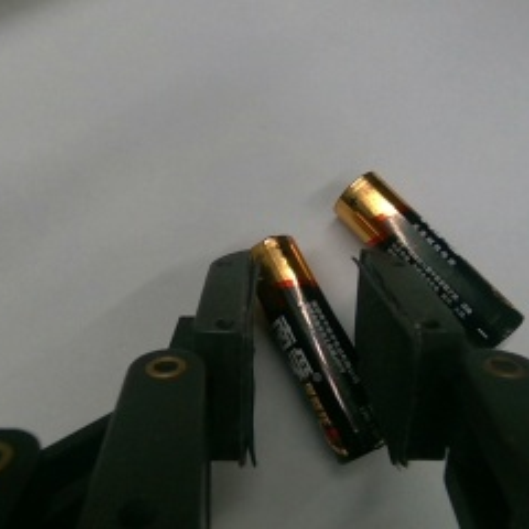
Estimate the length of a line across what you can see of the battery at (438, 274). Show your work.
Real span ~ 5.0 cm
Edge pixels: (348, 187), (505, 338)
Apparent span = sqrt((505 - 348)**2 + (338 - 187)**2) = 218 px
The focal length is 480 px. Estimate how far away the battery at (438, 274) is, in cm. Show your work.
Distance from the camera = focal length * real span / apparent span = 480 * 5.0 / 218 = 11.0 cm
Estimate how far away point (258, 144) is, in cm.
13.4
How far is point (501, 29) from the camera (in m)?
0.159
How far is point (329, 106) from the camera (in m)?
0.141
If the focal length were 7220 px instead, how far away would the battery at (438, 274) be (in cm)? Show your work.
Distance from the camera = focal length * real span / apparent span = 7220 * 5.0 / 218 = 165.6 cm
